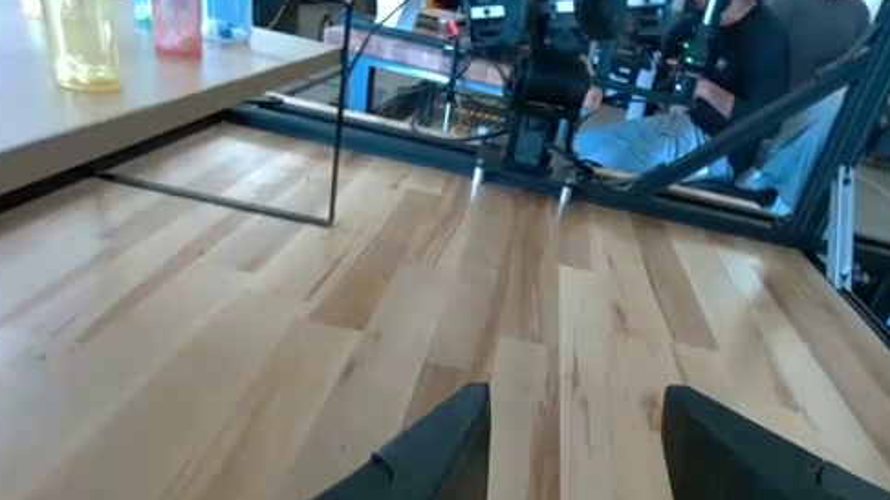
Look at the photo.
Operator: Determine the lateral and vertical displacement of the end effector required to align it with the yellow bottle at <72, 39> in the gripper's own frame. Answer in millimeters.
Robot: It's 184 millimeters to the left and 76 millimeters up.
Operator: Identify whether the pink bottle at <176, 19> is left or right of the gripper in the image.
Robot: I'm going with left.
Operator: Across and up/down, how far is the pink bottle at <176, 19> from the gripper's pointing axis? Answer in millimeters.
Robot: In the end effector's frame, pointing the fingers straight at the pink bottle at <176, 19> calls for a shift of 197 millimeters to the left and 94 millimeters up.
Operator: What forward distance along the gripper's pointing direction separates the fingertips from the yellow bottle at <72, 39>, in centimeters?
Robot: Approx. 14.5 centimeters.
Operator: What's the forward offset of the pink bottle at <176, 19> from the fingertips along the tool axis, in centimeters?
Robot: It's 24.2 centimeters.
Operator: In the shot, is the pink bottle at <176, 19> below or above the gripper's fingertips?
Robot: The pink bottle at <176, 19> appears above the gripper's fingertips in the shot.
